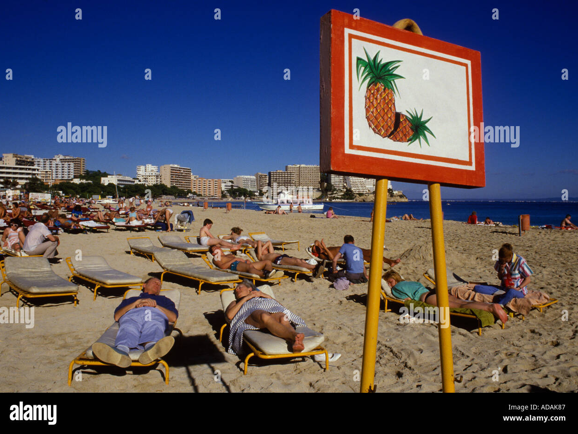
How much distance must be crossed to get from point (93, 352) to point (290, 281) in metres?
5.12

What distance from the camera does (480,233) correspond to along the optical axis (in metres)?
18.3

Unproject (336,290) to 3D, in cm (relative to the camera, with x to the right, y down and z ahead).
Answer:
(94, 148, 728)

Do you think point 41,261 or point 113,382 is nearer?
point 113,382

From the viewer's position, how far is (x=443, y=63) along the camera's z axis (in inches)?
82.8

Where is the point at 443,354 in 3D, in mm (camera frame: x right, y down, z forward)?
(842, 747, 1981)

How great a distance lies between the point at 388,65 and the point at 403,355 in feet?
11.0

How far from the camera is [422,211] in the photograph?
69850 mm

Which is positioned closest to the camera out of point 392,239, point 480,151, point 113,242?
point 480,151

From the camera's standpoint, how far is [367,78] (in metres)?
1.82

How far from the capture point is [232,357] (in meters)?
4.28

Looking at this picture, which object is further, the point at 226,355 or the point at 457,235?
the point at 457,235

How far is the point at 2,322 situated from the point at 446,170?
6046mm

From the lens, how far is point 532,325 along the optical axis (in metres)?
5.22

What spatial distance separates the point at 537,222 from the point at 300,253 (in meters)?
40.7

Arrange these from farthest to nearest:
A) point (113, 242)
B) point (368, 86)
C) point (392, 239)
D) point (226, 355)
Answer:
point (392, 239), point (113, 242), point (226, 355), point (368, 86)

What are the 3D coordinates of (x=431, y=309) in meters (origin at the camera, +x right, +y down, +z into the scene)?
(2.10, 1.37, 5.36)

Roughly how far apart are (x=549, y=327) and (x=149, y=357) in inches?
207

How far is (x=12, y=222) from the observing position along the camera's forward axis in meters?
14.7

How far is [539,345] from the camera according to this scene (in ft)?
14.7

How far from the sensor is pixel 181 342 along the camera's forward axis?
180 inches

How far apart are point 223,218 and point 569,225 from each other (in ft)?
73.9

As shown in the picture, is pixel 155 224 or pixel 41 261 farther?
pixel 155 224
